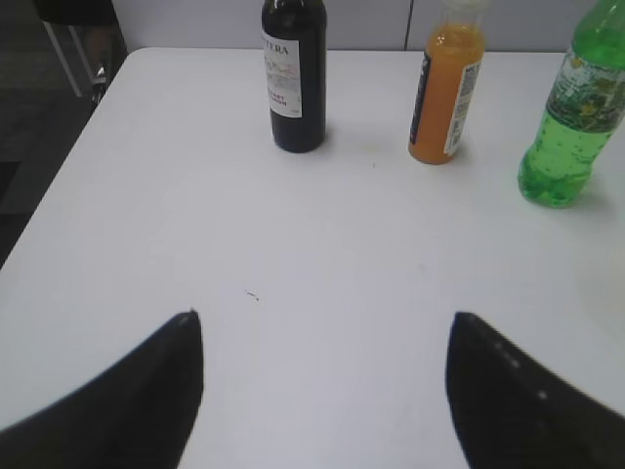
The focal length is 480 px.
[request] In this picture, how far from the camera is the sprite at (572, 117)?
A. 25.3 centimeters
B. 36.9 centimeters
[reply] B
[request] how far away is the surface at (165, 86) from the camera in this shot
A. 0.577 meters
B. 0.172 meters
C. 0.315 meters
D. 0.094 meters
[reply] A
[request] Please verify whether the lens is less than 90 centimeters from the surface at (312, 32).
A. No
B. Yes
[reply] B
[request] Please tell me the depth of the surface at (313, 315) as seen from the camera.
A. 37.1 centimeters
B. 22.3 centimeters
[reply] A
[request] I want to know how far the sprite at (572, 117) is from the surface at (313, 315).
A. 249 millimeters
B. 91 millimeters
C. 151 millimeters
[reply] A
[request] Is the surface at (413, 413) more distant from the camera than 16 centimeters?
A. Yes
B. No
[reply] A
